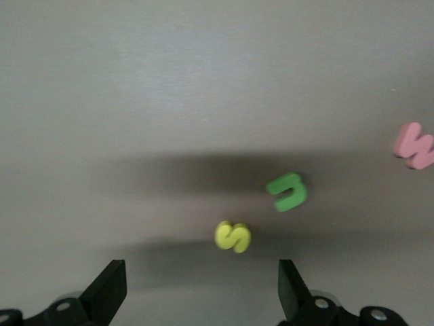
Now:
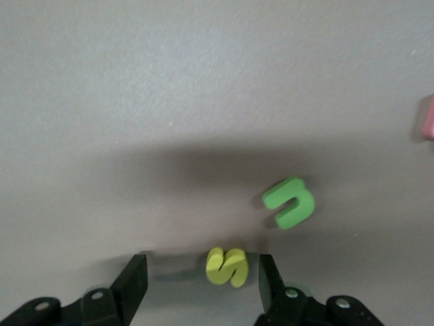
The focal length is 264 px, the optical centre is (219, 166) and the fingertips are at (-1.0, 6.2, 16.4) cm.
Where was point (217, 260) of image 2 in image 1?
[225, 230]
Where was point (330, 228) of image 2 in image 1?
[317, 215]
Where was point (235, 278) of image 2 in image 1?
[238, 245]
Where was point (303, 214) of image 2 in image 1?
[297, 202]
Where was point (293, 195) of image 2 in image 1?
[290, 186]
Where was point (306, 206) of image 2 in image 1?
[300, 195]
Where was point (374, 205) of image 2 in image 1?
[353, 201]
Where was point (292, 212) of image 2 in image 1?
[288, 199]
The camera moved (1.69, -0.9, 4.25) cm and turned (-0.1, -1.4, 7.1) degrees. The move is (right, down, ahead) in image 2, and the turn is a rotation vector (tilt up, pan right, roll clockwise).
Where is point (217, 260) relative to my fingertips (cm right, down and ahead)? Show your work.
Same point in image 1: (225, 230)
Lens distortion: small
Without the rotation = (225, 230) rotated by (0.1, 1.4, -7.1) degrees = (239, 228)
Disparity in y = 228 - 260 = -32 px
Pixels from centre = 228 - 166 = 62 px
Depth = (focal length · move down - pixels from centre · move ahead) / disparity = (264 · (-0.9) - 62 · 4.25) / (-32) = (-237.6 - 263.5) / (-32) = -501.1 / (-32) = 15.7 cm
Right of the camera = (x - centre x) · depth / focal length = (217 - 219) · 15.7 / 264 = -0.1 cm
Down from the camera = (y - centre y) · depth / focal length = (260 - 166) · 15.7 / 264 = 5.6 cm
Offset = (right, down, depth) - fingertips = (-0.1, 5.6, 15.7) - (-1.0, 6.2, 16.4) = (0.9, -0.6, -0.7) cm
Would the fingertips close on that exact spot? yes
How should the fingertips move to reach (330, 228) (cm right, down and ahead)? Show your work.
Same point in image 1: (317, 215)
Lens distortion: small
Without the rotation = (317, 215) rotated by (0.1, 1.4, -7.1) degrees = (330, 202)
Disparity in y = 202 - 228 = -26 px
Pixels from centre = 202 - 166 = 36 px
Depth = (focal length · move down - pixels from centre · move ahead) / disparity = (264 · (-0.9) - 36 · 4.25) / (-26) = (-237.6 - 153) / (-26) = -390.6 / (-26) = 15.0 cm
Right of the camera = (x - centre x) · depth / focal length = (330 - 219) · 15.0 / 264 = 6.3 cm
Down from the camera = (y - centre y) · depth / focal length = (228 - 166) · 15.0 / 264 = 3.5 cm
Offset = (right, down, depth) - fingertips = (6.3, 3.5, 15.0) - (-1.0, 6.2, 16.4) = (7.3, -2.7, -1.4) cm
Would the fingertips close on that exact spot? no
